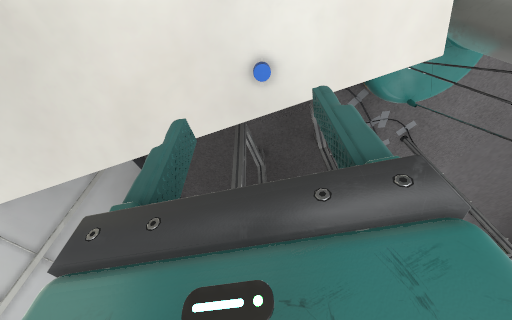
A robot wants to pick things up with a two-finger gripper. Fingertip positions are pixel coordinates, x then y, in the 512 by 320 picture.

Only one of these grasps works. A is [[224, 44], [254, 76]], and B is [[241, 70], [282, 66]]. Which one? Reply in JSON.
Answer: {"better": "B", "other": "finger_hits_object"}

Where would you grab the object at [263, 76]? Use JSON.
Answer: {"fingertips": [[248, 72], [275, 67]]}

